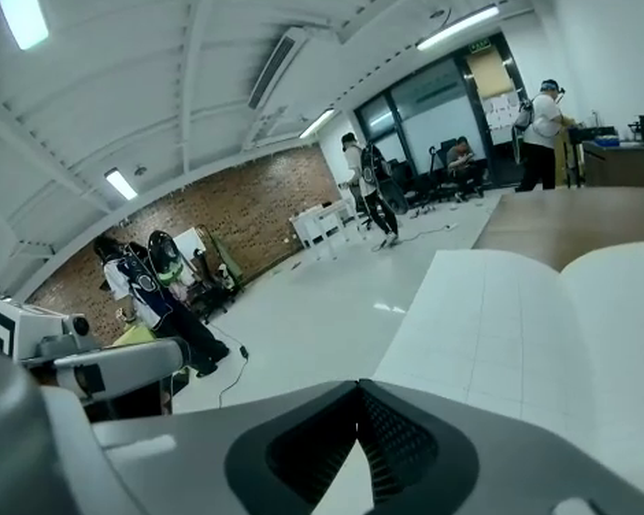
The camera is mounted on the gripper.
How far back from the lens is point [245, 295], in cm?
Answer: About 397.6 centimetres from the camera.
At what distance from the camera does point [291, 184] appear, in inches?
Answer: Close to 206.3 inches.
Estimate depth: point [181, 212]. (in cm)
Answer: 403.7 centimetres, roughly.
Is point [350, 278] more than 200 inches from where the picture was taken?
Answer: No
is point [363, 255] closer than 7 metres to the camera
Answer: Yes
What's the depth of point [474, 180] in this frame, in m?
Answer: Somewhere near 2.812 metres.
